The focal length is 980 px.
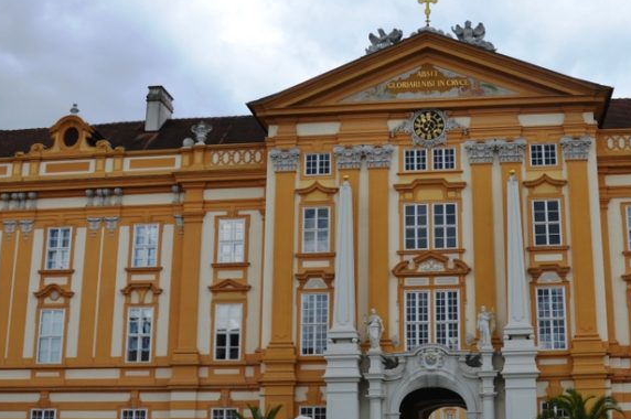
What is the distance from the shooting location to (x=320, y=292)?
3805 centimetres

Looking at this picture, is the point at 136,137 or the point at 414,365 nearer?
the point at 414,365

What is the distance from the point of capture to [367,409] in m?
35.3

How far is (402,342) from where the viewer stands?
36533mm

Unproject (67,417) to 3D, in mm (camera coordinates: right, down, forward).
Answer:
(-9862, 8335, 40483)

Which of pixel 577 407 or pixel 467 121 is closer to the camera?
pixel 577 407

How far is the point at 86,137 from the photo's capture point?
44213 millimetres

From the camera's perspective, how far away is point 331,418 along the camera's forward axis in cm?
3483

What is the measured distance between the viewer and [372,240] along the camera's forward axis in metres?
37.7

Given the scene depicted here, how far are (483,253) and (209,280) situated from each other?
11.2m

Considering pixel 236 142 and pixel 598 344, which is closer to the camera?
pixel 598 344

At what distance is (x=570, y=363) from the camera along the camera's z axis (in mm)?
35347

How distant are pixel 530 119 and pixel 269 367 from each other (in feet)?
46.0

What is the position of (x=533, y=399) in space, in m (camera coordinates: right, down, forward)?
(7.54, 6.60, 33.48)

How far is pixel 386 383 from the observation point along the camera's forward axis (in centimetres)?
3514

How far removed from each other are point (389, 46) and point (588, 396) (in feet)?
51.4

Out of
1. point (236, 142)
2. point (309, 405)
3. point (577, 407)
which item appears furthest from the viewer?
point (236, 142)

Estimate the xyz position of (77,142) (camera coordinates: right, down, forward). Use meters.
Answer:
(-10.36, -2.92, 44.41)

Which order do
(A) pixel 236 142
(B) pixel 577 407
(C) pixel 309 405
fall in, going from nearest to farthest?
(B) pixel 577 407 → (C) pixel 309 405 → (A) pixel 236 142

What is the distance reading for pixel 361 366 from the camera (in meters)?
35.7

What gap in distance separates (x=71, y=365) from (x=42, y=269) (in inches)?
169

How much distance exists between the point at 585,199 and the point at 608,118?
8883mm

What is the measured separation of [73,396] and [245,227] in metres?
9.59
